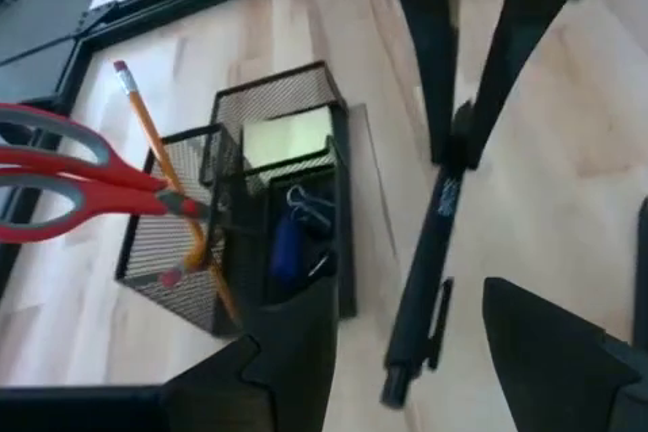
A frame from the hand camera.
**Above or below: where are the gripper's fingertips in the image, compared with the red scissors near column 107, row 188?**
below

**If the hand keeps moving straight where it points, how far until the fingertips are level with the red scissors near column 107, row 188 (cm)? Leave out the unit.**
12.7

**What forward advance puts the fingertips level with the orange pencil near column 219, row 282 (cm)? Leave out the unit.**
16.0

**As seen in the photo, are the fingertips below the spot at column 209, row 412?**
no

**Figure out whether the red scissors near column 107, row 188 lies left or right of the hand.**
left

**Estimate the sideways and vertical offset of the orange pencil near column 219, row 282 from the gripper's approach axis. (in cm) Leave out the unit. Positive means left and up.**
[11.0, -8.0]

